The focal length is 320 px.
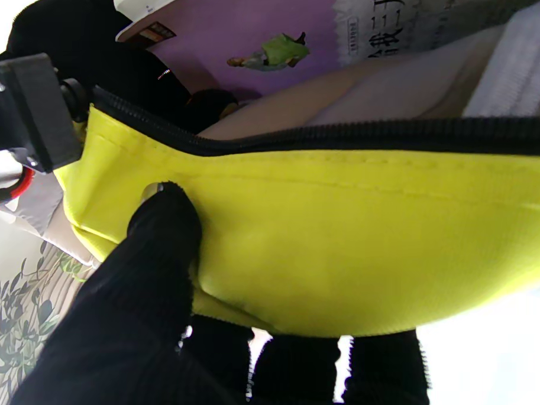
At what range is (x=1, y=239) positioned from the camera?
2.363ft

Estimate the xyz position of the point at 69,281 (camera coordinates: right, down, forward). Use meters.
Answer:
(-0.444, 0.175, 0.650)

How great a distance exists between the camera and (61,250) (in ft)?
2.245

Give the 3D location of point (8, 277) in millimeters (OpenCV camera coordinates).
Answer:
(-625, 180, 677)

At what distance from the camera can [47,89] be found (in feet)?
0.339

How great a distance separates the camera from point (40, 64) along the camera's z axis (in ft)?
0.329

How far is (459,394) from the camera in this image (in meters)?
0.488

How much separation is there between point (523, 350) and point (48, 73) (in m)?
0.629

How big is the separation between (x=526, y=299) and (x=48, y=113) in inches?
24.54

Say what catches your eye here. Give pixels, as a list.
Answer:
- zip (387, 136)
- purple-covered book (238, 35)

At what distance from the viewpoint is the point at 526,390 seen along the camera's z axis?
48.2 centimetres

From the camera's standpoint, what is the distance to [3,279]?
678 millimetres

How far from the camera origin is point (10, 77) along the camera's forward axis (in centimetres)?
9.4

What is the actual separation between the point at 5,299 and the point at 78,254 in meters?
0.217
